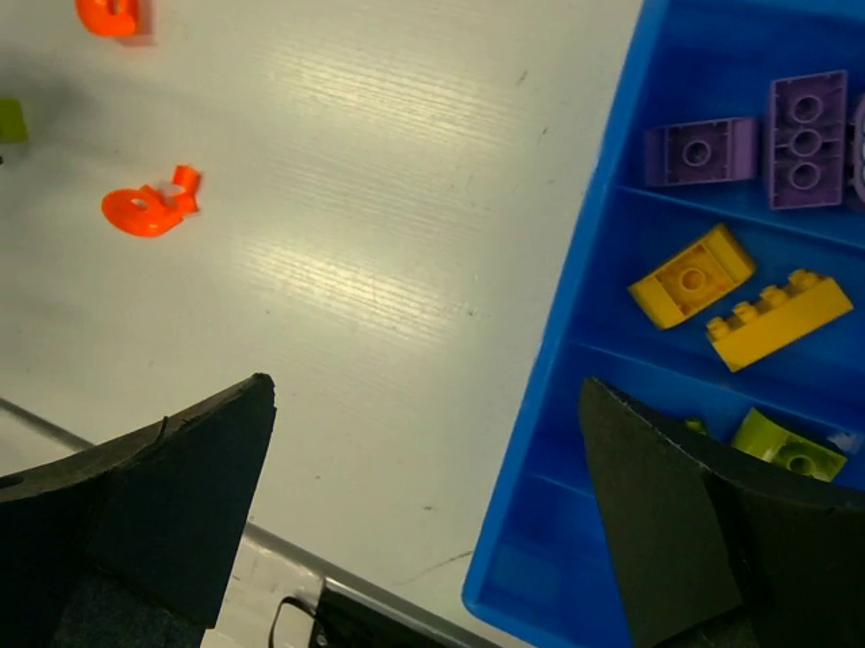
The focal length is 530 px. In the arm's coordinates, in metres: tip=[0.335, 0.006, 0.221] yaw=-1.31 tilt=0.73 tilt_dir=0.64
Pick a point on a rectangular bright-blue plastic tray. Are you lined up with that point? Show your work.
Rectangular bright-blue plastic tray: at (704, 57)
Spot straight below the gripper: (540, 287)
Gap right in the image ≈ 0.085 m
Gap up in the image ≈ 0.131 m
Image right, in the arm's axes = (cos(yaw), sin(yaw)) = (cos(-1.31), sin(-1.31)) = (0.258, -0.966)
Image up, in the arm's axes = (-sin(yaw), cos(yaw)) = (0.966, 0.258)
Move = gap right × image right + gap up × image up = 0.085 × (0.258, -0.966) + 0.131 × (0.966, 0.258) = (0.148, -0.048) m
New position = tip + move = (0.335, 0.006) + (0.148, -0.048) = (0.483, -0.042) m
Distance to move = √(0.148² + (-0.048)²) = 0.156 m
Lined up (within 0.02 m)? 0.156 ≥ 0.02, so no
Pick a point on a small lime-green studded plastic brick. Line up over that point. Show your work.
Small lime-green studded plastic brick: at (761, 438)
Spot straight below the gripper: (540, 287)
Gap right in the image ≈ 0.131 m
Gap up in the image ≈ -0.076 m
Image right, in the arm's axes = (cos(yaw), sin(yaw)) = (cos(-1.31), sin(-1.31)) = (0.258, -0.966)
Image up, in the arm's axes = (-sin(yaw), cos(yaw)) = (0.966, 0.258)
Move = gap right × image right + gap up × image up = 0.131 × (0.258, -0.966) + (-0.076) × (0.966, 0.258) = (-0.040, -0.146) m
New position = tip + move = (0.335, 0.006) + (-0.040, -0.146) = (0.295, -0.140) m
Distance to move = √((-0.040)² + (-0.146)²) = 0.151 m
Lined up already (within 0.02 m)? 0.151 ≥ 0.02, so no
